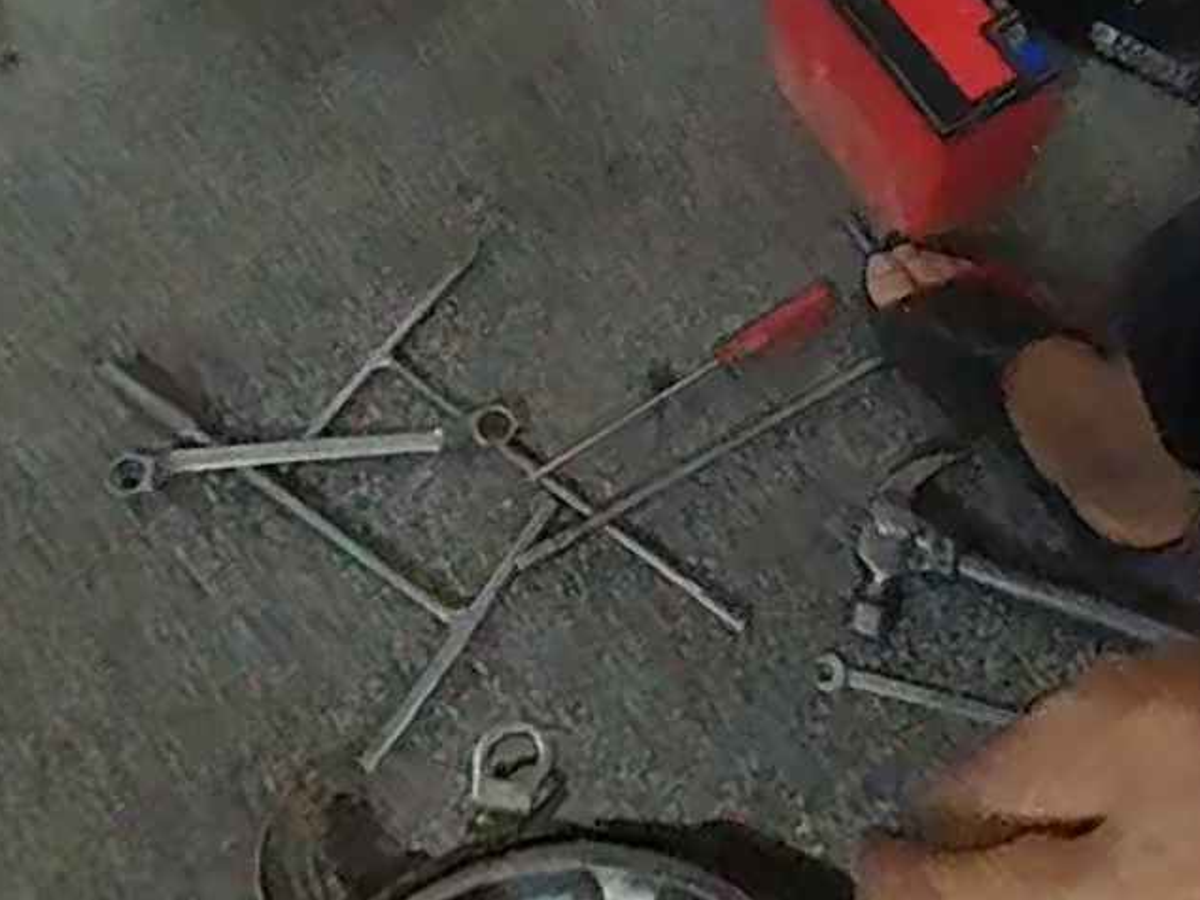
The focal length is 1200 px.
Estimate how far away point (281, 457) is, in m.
0.747
